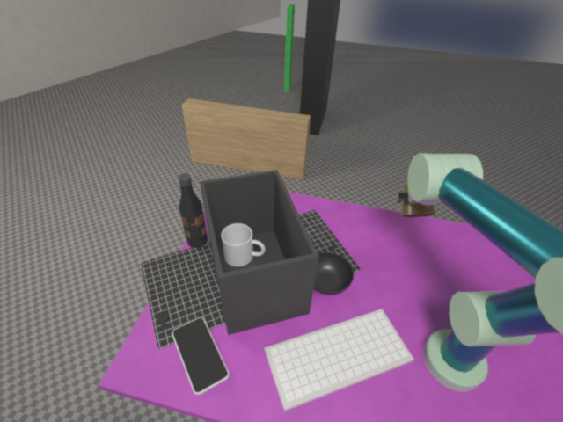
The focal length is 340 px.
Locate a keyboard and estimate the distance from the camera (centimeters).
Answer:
(335,358), 72.7 centimeters

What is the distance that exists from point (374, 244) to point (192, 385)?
60.5cm

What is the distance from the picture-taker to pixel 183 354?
2.397 feet

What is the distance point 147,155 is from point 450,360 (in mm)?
2344

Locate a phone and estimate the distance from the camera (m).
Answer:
[200, 355], 0.730 m

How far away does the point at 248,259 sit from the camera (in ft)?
3.005

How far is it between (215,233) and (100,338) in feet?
3.014

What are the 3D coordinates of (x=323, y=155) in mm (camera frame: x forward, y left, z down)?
(2548, -316, -422)

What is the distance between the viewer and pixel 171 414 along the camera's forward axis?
4.108 feet

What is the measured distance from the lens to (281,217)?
881mm

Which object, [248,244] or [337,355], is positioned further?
[248,244]

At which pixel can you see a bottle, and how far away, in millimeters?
(192, 214), 874 millimeters

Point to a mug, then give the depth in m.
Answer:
[241, 251], 0.877 m

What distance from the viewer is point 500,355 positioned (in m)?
0.759

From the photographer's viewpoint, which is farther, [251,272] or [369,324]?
[369,324]

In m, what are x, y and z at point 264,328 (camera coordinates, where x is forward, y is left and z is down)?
(0.791, 0.040, 0.275)

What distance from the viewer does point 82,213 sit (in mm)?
2016

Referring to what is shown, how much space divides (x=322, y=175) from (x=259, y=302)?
1.733m

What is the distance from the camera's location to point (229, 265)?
91.8cm

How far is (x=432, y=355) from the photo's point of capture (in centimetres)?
71.9

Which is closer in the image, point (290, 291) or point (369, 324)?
point (290, 291)
